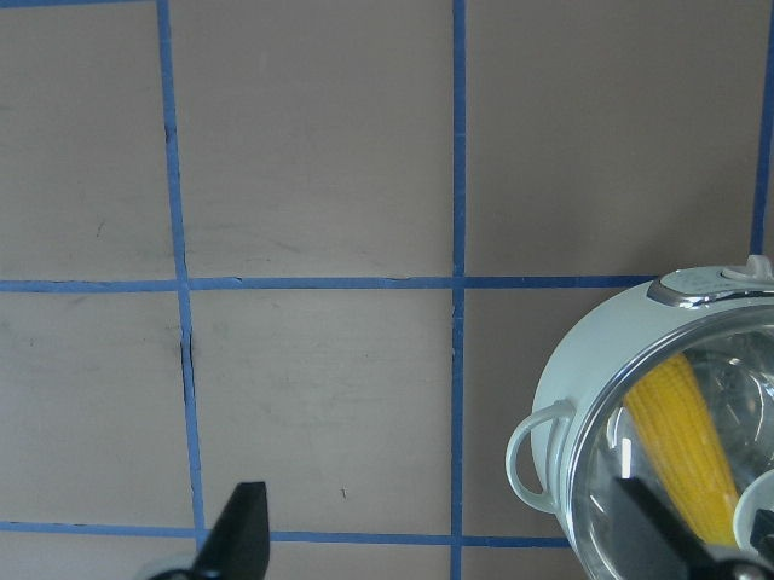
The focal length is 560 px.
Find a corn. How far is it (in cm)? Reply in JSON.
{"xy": [665, 404], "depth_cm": 37.8}
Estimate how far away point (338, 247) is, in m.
0.472
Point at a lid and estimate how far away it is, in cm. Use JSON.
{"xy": [681, 423], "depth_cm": 37.9}
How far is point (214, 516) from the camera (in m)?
0.520
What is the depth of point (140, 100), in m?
0.464
